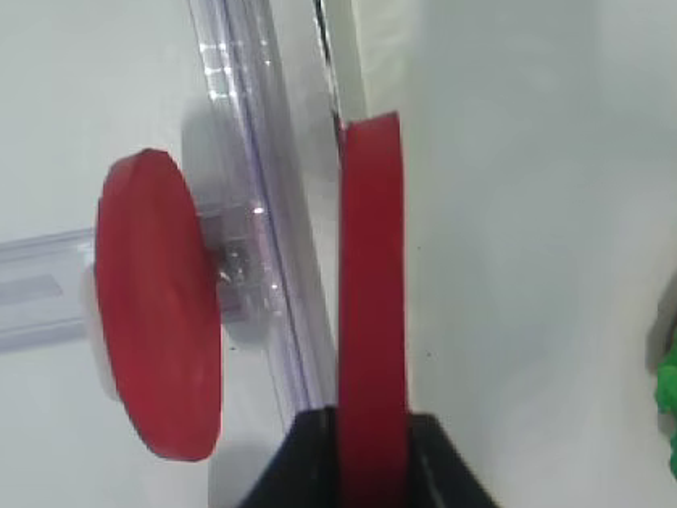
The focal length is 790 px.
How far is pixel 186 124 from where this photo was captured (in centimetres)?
23.7

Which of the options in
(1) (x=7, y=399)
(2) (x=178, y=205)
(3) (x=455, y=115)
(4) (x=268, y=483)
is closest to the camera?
(4) (x=268, y=483)

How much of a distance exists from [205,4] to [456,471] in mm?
171

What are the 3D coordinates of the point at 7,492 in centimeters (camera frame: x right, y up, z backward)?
(-11.3, -8.1, -27.4)

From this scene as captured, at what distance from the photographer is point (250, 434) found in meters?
0.270

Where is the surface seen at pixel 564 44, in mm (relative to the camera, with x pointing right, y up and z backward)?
(66, 61, -228)

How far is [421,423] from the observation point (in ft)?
0.365

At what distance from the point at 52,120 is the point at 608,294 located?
180mm

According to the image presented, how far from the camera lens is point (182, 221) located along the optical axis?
8.51 inches

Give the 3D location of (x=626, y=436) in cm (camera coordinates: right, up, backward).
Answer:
(9.9, -6.3, -26.9)

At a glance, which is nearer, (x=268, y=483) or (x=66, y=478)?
(x=268, y=483)

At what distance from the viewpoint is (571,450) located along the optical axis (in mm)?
271

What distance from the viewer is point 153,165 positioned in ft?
0.641

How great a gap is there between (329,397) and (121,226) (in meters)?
0.114

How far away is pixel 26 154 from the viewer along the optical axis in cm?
24.0

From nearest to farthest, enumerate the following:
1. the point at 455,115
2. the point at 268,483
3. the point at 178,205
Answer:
the point at 268,483 → the point at 178,205 → the point at 455,115

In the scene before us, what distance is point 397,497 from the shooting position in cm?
9.6

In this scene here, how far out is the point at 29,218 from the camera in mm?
246

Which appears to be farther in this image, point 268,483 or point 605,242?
point 605,242

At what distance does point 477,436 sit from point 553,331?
0.045 m

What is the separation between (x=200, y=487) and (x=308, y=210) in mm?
107

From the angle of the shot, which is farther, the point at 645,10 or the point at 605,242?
the point at 605,242
